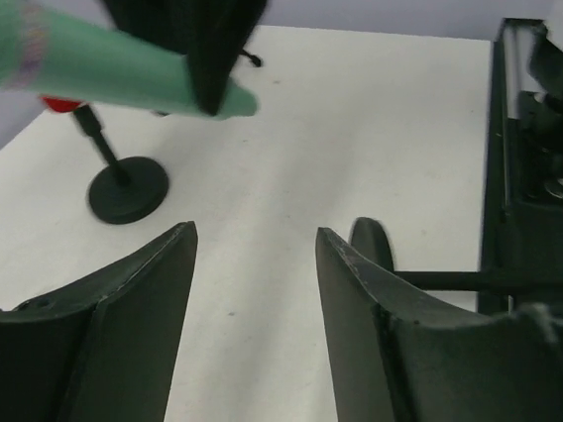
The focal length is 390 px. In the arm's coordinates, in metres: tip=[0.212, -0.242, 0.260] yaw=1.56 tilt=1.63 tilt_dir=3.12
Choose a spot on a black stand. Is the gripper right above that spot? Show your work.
Black stand: pixel (131, 188)
Going straight down, the gripper lands at: (302, 403)
Offset right in the image ≈ -0.207 m
Offset up in the image ≈ 0.250 m
Image right, in the arm's axes = (cos(yaw), sin(yaw)) = (cos(1.56), sin(1.56)) = (0.011, 1.000)
Image up, in the arm's axes = (-sin(yaw), cos(yaw)) = (-1.000, 0.011)
Move = offset right * image right + offset up * image up = -0.207 * (0.011, 1.000) + 0.250 * (-1.000, 0.011) = (-0.252, -0.204) m
Target = tip + move = (0.212, -0.242) + (-0.252, -0.204) = (-0.040, -0.446) m
Distance to move = sqrt((-0.252)^2 + (-0.204)^2) = 0.324 m
Lined up (within 0.02 m)? 0.324 >= 0.02, so no
